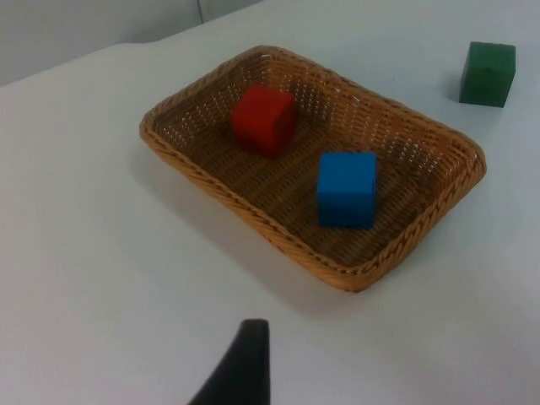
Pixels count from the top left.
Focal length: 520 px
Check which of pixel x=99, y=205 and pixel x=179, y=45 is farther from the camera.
pixel x=179, y=45
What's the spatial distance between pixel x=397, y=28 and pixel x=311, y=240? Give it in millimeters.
That's roughly 386 mm.
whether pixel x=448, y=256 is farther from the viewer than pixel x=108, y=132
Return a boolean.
False
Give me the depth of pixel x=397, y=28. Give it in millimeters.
The camera is 711 mm from pixel x=397, y=28.
